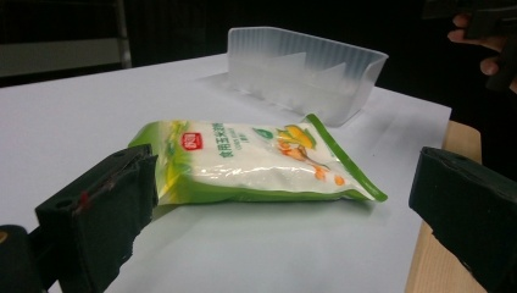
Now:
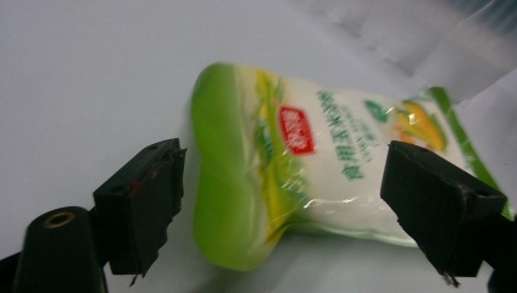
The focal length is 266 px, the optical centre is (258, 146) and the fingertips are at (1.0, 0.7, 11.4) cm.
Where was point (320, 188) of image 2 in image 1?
[200, 162]
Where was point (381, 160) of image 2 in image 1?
[248, 148]
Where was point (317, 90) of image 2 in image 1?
[211, 123]
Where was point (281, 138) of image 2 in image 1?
[180, 145]
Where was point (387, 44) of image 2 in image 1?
[281, 99]
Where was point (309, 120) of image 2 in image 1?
[201, 136]
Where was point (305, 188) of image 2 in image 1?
[190, 163]
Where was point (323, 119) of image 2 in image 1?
[212, 134]
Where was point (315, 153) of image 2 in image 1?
[201, 148]
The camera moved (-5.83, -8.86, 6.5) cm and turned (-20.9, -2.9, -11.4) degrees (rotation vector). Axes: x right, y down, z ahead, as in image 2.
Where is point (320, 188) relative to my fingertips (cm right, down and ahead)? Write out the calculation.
Same point in image 1: (200, 162)
Lens distortion: small
Without the rotation = (200, 162) rotated by (20.9, 2.9, 11.4) degrees = (219, 52)
Parallax in y = 52 - 188 = -136 px
Pixels from centre = 52 - 146 = -94 px
Depth = (focal length * move down - pixels from centre * move ahead) / parallax = (266 * (-8.86) - (-94) * 6.5) / (-136) = (-2356.76 - (-611)) / (-136) = -1745.76 / (-136) = 12.8 cm
Right of the camera = (x - centre x) * depth / focal length = (320 - 258) * 12.8 / 266 = 3.0 cm
Down from the camera = (y - centre y) * depth / focal length = (188 - 146) * 12.8 / 266 = 2.0 cm
Offset = (right, down, depth) - fingertips = (3.0, 2.0, 12.8) - (1.0, 0.7, 11.4) = (2.0, 1.3, 1.4) cm
Between the fingers? maybe
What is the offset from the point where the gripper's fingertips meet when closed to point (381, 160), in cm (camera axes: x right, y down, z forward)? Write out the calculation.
Same point in image 1: (248, 148)
Lens distortion: small
Without the rotation = (248, 148) rotated by (20.9, 2.9, 11.4) degrees = (271, 47)
Parallax in y = 47 - 160 = -113 px
Pixels from centre = 47 - 146 = -99 px
Depth = (focal length * move down - pixels from centre * move ahead) / parallax = (266 * (-8.86) - (-99) * 6.5) / (-113) = (-2356.76 - (-643.5)) / (-113) = -1713.26 / (-113) = 15.2 cm
Right of the camera = (x - centre x) * depth / focal length = (381 - 258) * 15.2 / 266 = 7.0 cm
Down from the camera = (y - centre y) * depth / focal length = (160 - 146) * 15.2 / 266 = 0.8 cm
Offset = (right, down, depth) - fingertips = (7.0, 0.8, 15.2) - (1.0, 0.7, 11.4) = (6.0, 0.1, 3.8) cm
Between the fingers? no
